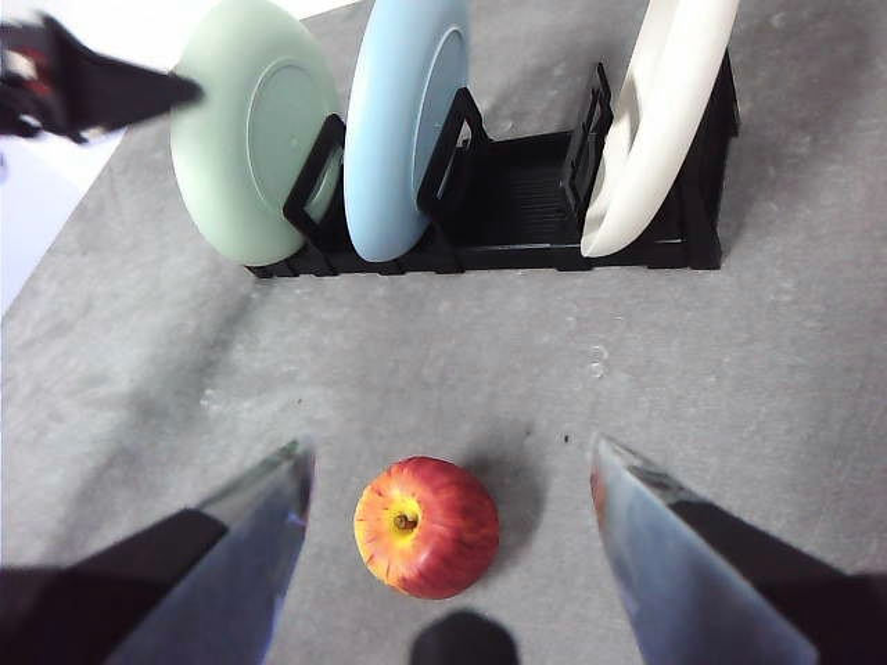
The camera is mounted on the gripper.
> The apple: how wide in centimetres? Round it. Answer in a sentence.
I'd estimate 8 centimetres.
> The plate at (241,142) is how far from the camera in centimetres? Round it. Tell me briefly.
Close to 43 centimetres.
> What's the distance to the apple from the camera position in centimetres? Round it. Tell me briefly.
Depth: 31 centimetres.
